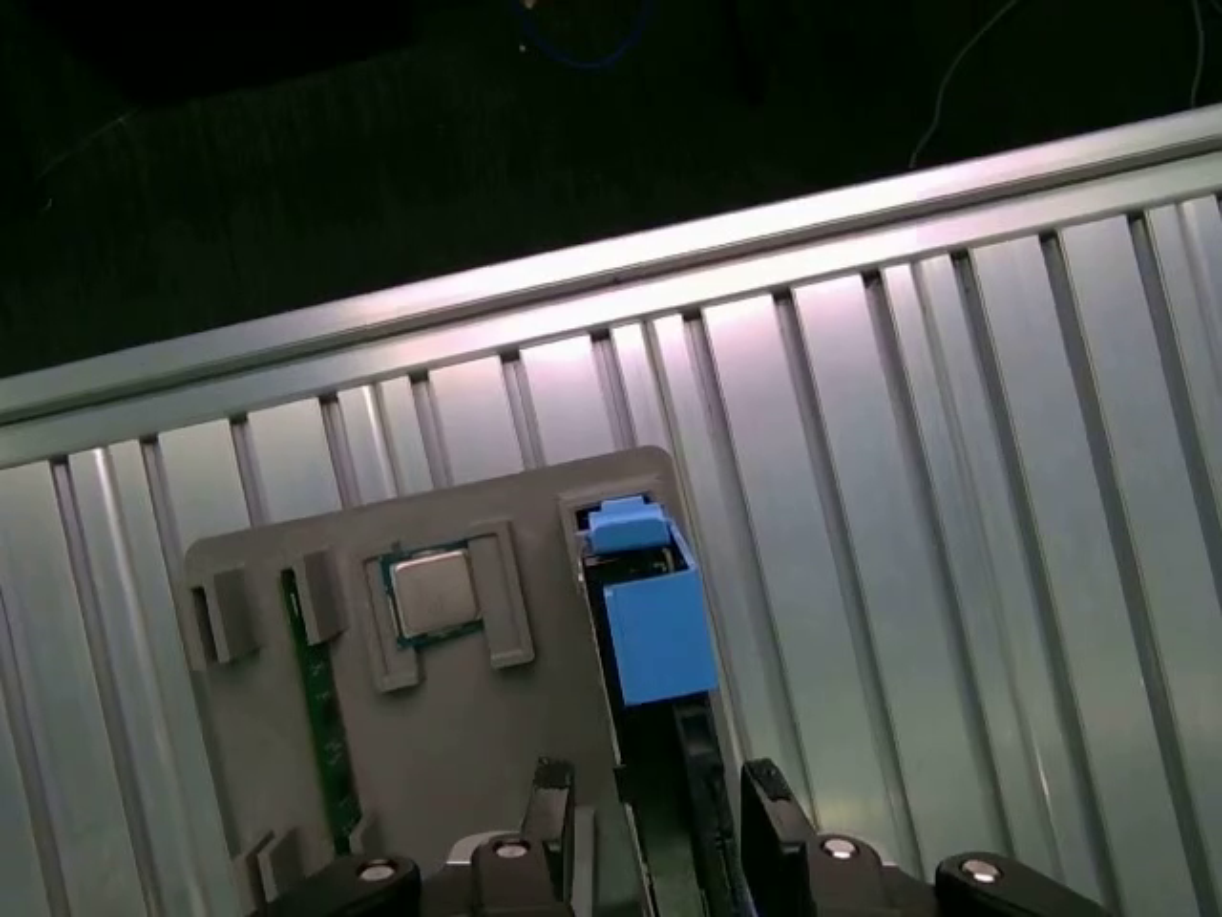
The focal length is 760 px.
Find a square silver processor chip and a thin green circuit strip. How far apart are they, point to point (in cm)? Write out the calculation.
Square silver processor chip: pixel (434, 591), depth ≈ 30.3 cm
Thin green circuit strip: pixel (340, 803), depth ≈ 29.5 cm
Difference across the image ≈ 9.0 cm
Depth difference = 30.3 − 29.5 = 0.8 cm
Distance = √(difference across the image² + depth difference²) = √(9.0² + 0.8²) = 9.0 cm
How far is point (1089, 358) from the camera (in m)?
0.32
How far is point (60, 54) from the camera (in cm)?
114.9
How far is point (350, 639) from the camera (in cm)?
31.2
